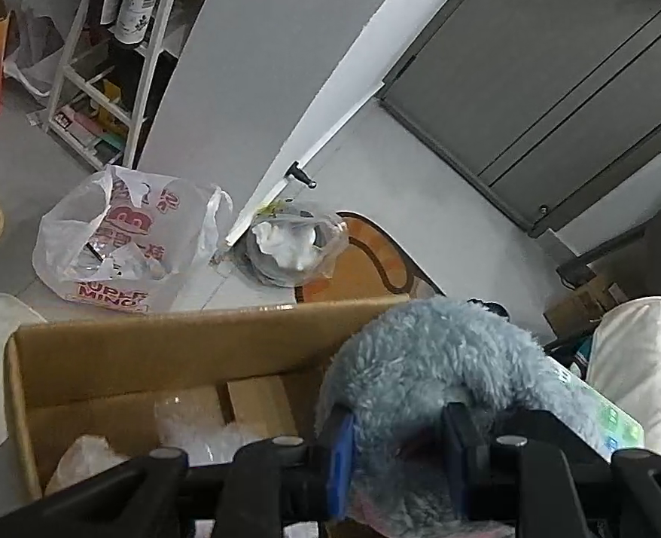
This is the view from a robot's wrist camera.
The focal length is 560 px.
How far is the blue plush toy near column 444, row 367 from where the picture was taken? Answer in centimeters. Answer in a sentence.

Its depth is about 14.1 centimeters.

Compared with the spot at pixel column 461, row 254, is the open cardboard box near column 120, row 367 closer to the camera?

yes

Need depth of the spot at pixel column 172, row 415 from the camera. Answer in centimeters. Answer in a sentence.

It's roughly 25.1 centimeters from the lens.

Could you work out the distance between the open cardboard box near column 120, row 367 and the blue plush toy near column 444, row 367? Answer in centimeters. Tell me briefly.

Approximately 16.2 centimeters.

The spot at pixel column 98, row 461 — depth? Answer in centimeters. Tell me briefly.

Close to 23.0 centimeters.

